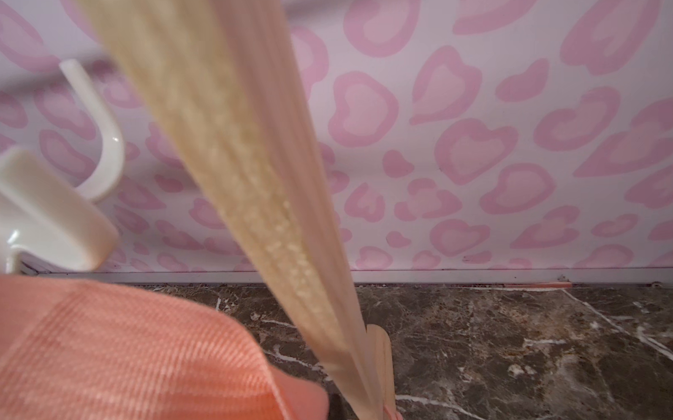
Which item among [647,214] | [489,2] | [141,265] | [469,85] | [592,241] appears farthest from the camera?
[141,265]

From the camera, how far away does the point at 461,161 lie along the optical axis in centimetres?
31.6

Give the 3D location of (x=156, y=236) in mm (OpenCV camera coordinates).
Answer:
(-309, 43, 463)

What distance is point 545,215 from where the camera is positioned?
35.7cm

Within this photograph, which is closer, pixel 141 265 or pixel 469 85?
pixel 469 85

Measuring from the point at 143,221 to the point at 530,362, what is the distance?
56.5cm

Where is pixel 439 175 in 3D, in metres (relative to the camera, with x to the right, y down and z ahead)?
(0.114, -0.035, 0.330)

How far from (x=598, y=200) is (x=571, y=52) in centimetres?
17.6

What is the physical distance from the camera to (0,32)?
0.851 feet

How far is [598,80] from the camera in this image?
9.96 inches

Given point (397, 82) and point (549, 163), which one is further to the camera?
point (549, 163)

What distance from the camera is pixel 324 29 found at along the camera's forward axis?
24.2 cm

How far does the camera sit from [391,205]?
1.210ft

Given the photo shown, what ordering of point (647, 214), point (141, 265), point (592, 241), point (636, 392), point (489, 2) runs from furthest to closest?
point (141, 265) → point (592, 241) → point (647, 214) → point (636, 392) → point (489, 2)

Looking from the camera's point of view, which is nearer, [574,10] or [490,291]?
[574,10]

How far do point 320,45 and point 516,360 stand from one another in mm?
382

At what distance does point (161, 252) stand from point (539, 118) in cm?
57.1

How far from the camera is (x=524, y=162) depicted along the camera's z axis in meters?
0.311

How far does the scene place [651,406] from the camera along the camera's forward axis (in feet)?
0.973

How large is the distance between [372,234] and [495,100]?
0.679ft

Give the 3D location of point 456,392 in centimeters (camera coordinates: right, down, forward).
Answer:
(13.7, 19.7, 32.6)

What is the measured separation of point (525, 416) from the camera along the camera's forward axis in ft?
0.998

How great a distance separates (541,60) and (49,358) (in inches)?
12.85
